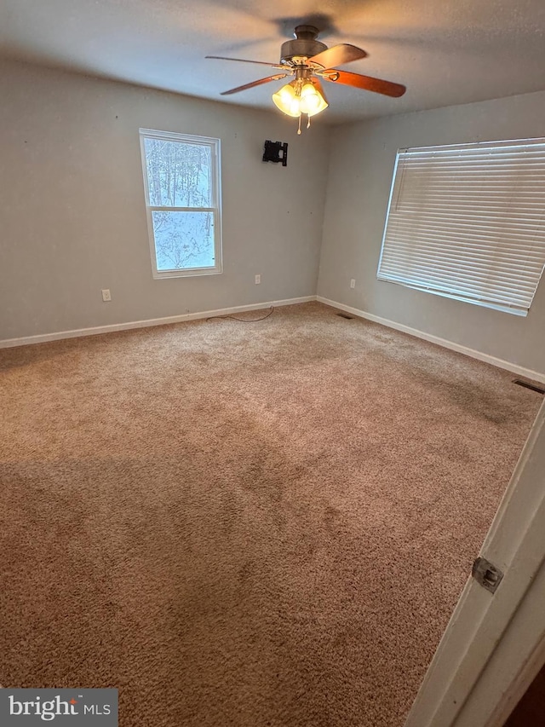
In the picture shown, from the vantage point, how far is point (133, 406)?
8.11ft

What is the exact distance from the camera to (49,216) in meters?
3.07

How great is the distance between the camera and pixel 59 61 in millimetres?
2562

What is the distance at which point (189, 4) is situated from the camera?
170 centimetres

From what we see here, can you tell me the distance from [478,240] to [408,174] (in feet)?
3.53

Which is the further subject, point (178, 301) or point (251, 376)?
point (178, 301)

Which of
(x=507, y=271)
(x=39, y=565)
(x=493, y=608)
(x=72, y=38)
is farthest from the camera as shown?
(x=507, y=271)

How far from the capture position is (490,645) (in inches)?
19.6

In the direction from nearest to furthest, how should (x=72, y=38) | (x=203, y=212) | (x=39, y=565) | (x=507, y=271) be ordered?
(x=39, y=565)
(x=72, y=38)
(x=507, y=271)
(x=203, y=212)

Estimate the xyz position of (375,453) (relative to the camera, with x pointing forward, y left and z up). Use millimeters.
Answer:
(2107, -624, -549)

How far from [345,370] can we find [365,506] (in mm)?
1552

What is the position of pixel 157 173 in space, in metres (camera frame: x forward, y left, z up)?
(3.50, 1.16, 1.92)

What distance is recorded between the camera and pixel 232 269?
4.26 metres

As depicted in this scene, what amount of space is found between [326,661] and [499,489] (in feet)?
4.29

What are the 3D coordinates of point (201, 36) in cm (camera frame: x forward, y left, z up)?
(203, 42, 192)

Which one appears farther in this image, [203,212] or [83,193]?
[203,212]

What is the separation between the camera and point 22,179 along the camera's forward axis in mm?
2889

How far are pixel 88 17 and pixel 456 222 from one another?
320 centimetres

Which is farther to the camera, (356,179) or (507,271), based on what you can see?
(356,179)

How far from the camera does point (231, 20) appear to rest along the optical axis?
6.04ft

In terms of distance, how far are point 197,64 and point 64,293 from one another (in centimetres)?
226

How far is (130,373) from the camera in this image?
2908 millimetres

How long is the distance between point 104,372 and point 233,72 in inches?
100
